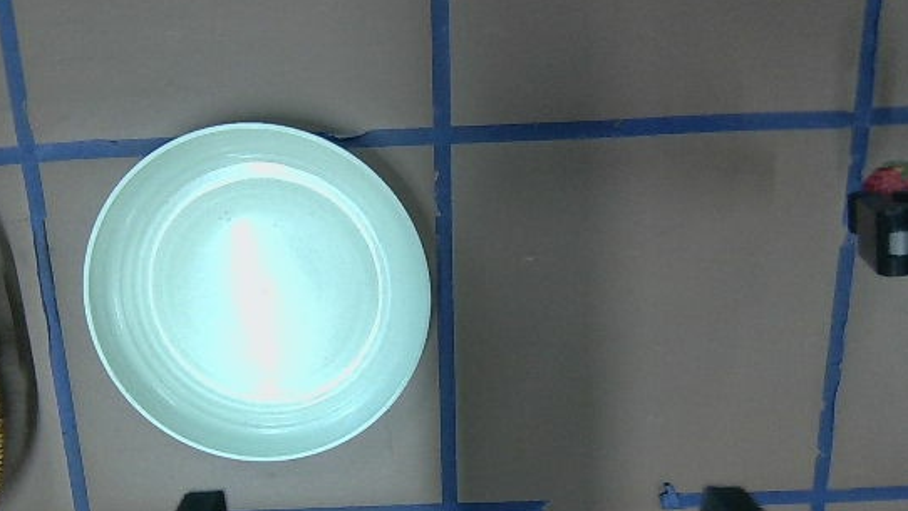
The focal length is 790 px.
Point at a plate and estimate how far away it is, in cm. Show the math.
Pixel: (255, 273)
Edge pixels: (84, 292), (429, 292)
Apparent size = 429 - 84 = 345 px
Real size: about 19.7 cm
Distance = focal length * real size / apparent size = 790 * 19.7 / 345 = 45.1 cm
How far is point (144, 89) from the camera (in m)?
0.44
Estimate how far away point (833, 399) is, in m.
0.49
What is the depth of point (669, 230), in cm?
46.1
